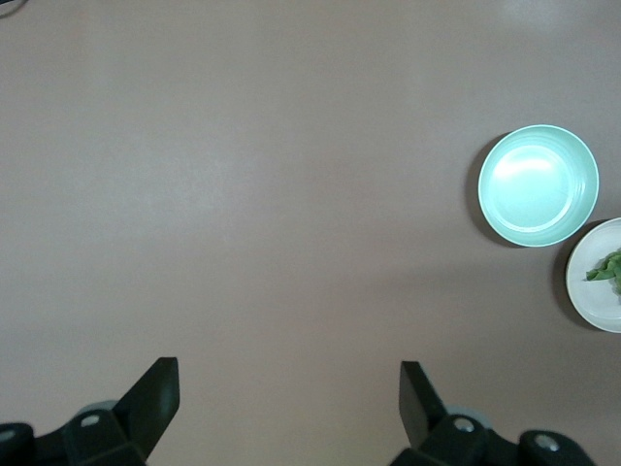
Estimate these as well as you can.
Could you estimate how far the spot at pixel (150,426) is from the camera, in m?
approximately 0.126 meters
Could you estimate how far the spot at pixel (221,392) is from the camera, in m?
approximately 0.669 meters
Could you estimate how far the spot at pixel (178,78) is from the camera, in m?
approximately 0.616 meters
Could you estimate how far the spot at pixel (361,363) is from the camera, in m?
approximately 0.664 meters
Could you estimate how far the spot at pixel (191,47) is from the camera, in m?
approximately 0.612 meters
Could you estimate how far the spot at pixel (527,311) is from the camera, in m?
approximately 0.654 meters
